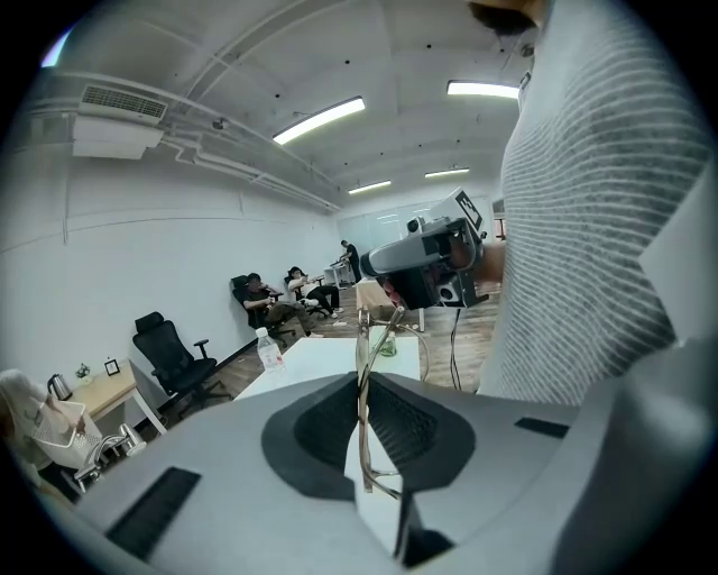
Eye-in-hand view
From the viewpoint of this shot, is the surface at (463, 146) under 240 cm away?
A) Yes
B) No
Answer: B) No
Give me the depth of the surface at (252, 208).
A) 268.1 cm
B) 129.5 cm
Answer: A) 268.1 cm
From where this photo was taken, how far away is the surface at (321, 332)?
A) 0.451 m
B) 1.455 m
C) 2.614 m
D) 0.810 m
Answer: C) 2.614 m
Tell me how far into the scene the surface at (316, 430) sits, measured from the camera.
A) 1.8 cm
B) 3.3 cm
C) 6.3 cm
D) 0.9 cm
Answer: C) 6.3 cm
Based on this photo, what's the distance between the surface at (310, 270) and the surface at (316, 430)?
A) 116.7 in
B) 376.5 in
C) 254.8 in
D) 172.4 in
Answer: D) 172.4 in
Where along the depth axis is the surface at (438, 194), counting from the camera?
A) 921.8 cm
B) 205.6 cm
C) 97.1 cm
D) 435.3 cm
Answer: D) 435.3 cm
